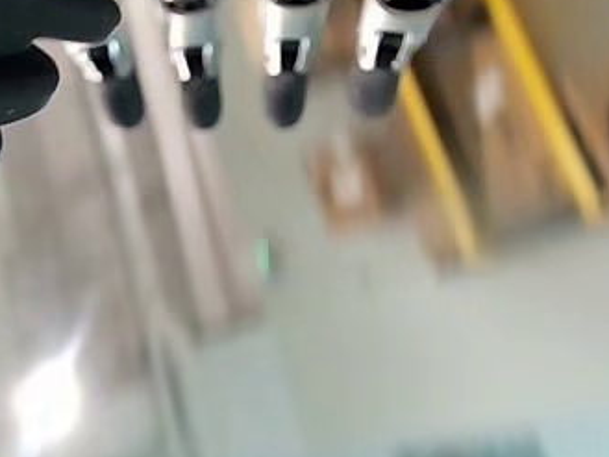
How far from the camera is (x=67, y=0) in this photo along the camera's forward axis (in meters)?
0.058

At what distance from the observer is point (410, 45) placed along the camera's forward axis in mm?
160

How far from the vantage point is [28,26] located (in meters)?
0.058

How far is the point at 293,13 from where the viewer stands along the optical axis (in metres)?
0.135

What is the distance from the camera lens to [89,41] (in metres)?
0.066

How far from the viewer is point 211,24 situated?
0.473 feet

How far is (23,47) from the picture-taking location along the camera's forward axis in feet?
0.201

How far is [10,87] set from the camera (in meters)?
0.061

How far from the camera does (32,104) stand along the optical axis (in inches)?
2.55
